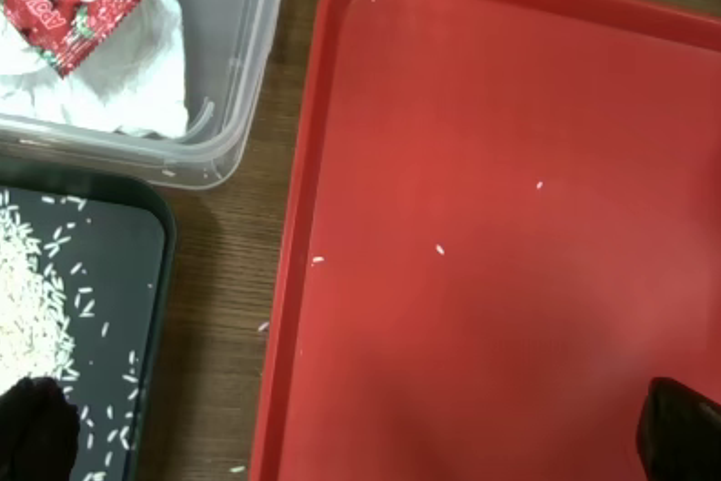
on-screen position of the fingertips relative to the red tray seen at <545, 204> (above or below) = Below.
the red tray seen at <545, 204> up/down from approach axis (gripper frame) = Down: 0.075 metres.
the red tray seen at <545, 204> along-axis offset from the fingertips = 0.225 metres.
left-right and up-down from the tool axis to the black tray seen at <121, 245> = Left: 0.115 metres, down: 0.073 metres.
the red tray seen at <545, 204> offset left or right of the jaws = Right: 0.104 metres.
